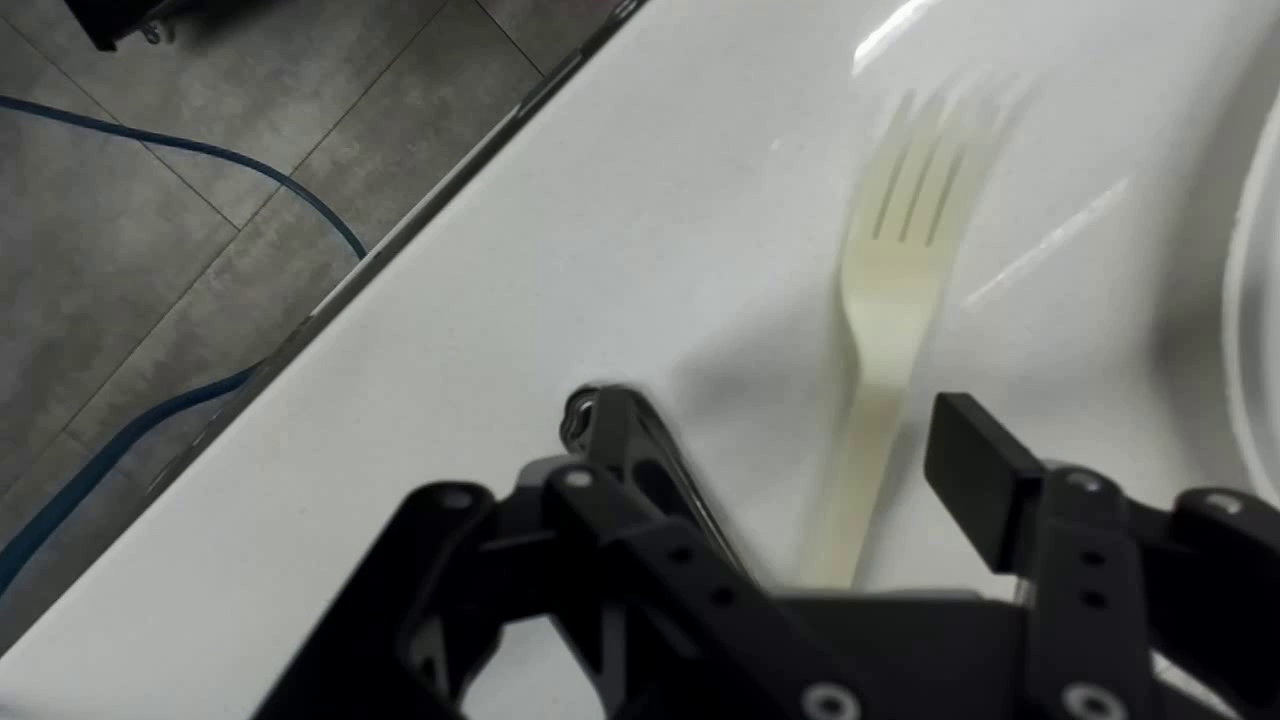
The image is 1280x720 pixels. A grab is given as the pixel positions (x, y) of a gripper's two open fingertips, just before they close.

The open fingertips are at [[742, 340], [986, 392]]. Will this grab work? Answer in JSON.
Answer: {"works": true}

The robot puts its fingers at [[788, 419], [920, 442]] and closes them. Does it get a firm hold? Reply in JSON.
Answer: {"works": true}

